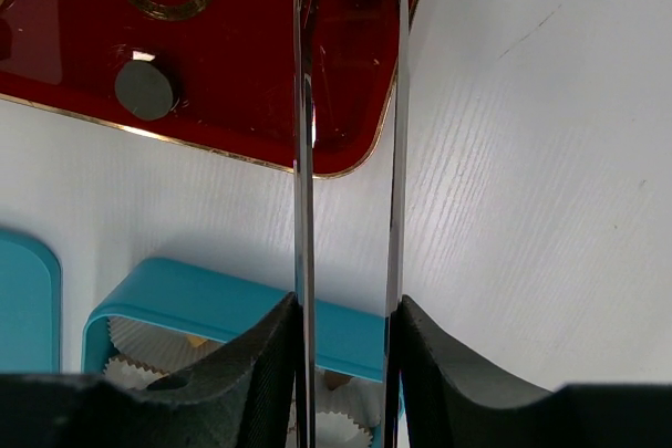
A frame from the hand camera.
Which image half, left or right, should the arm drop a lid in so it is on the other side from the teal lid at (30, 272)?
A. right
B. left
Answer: A. right
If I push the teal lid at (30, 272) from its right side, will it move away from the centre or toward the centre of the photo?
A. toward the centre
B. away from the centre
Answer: B. away from the centre
